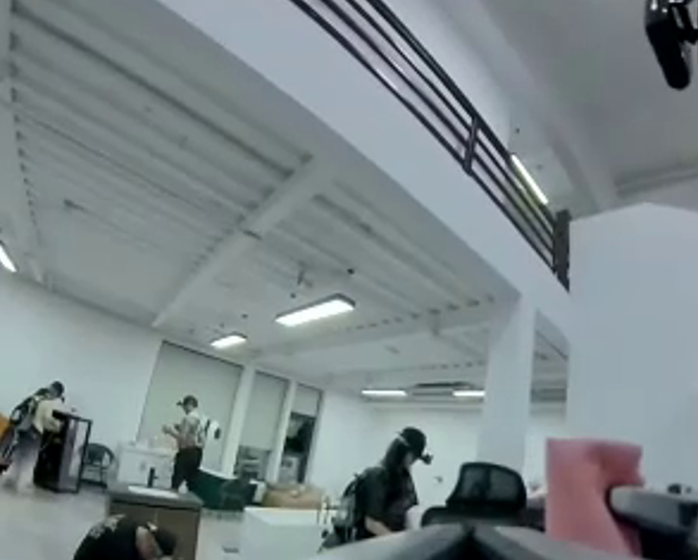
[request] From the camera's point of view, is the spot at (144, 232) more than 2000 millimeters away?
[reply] Yep
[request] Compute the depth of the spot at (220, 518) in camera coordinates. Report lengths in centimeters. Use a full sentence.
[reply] The distance from the camera to the spot at (220, 518) is 498.2 centimeters.
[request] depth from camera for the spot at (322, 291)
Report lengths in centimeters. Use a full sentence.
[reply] Measured from the camera, the spot at (322, 291) is 391.0 centimeters away.
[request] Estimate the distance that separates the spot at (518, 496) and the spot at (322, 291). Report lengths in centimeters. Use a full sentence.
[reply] The vector from the spot at (518, 496) to the spot at (322, 291) has a length of 299.5 centimeters.
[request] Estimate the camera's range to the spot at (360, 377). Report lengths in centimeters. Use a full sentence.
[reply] The distance from the camera to the spot at (360, 377) is 632.0 centimeters.
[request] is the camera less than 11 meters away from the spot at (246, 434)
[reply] Yep
